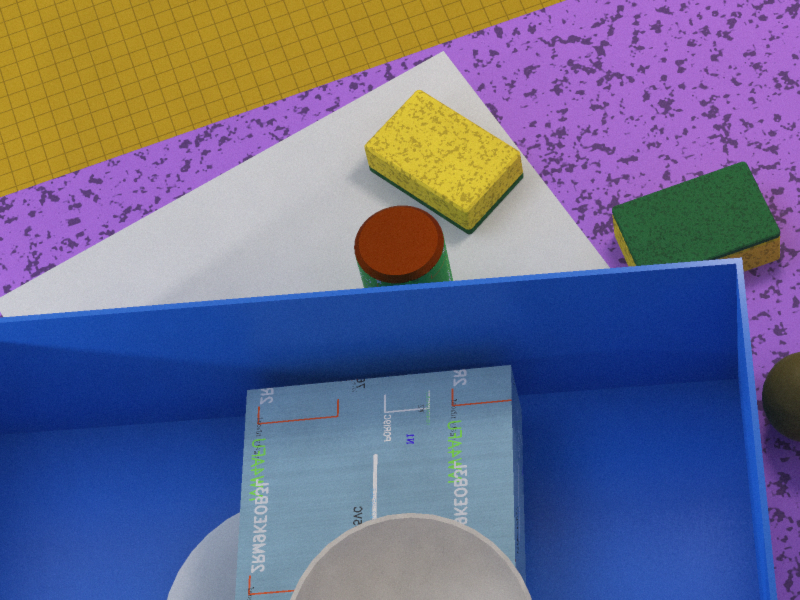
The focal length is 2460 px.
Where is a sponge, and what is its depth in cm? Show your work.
Location: (700, 222)
Opposite edges: (625, 257), (768, 207)
Size in pixels = sqrt((768 - 625)**2 + (257 - 207)**2) = 151 px
Actual size ~ 11.4 cm
Depth = focal length * actual size / size in pixels = 2460 * 11.4 / 151 = 185.7 cm
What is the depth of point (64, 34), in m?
2.913
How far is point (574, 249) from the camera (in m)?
1.908
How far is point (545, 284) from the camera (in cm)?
170.7
